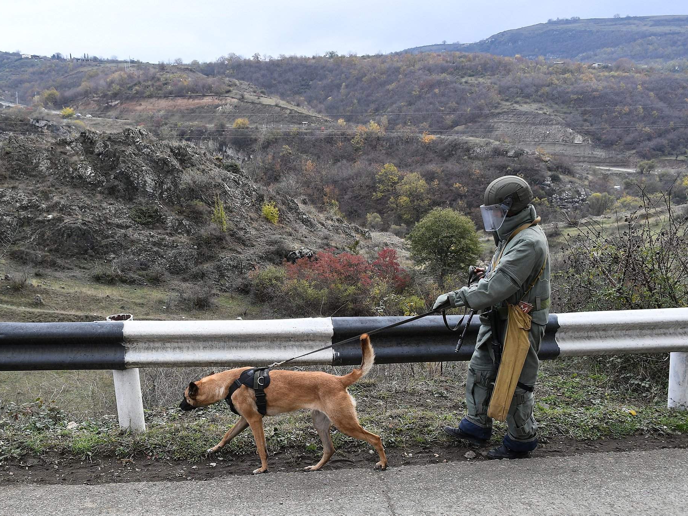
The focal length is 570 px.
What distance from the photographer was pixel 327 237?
1430 inches

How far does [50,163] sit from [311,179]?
4182cm

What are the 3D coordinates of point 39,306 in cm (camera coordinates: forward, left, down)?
(2285, 1223, 196)

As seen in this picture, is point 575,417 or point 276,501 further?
point 575,417

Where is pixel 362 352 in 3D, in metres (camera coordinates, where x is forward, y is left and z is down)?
(3.81, -0.12, 0.64)

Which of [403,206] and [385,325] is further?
[403,206]

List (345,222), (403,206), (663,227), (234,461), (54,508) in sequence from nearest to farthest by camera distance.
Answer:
(54,508) → (234,461) → (663,227) → (345,222) → (403,206)

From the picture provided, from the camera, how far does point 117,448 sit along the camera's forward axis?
13.0 feet

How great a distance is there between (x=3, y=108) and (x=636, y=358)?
8236cm

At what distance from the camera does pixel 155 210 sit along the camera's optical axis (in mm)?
31885

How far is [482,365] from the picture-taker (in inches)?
156

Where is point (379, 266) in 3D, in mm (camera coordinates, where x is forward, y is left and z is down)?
(29288, -1826, 428)

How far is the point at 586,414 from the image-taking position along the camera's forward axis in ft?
14.8

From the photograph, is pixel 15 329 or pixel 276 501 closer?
pixel 276 501

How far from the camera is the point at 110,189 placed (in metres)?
31.8

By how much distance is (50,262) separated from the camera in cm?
2744

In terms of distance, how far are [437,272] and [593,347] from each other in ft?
90.1

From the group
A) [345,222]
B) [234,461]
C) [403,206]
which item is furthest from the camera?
[403,206]

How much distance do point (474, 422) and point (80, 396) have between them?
7.37 metres

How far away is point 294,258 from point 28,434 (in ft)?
86.9

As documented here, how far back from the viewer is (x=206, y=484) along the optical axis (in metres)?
3.52

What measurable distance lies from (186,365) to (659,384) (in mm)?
4252

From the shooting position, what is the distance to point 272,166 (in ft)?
244
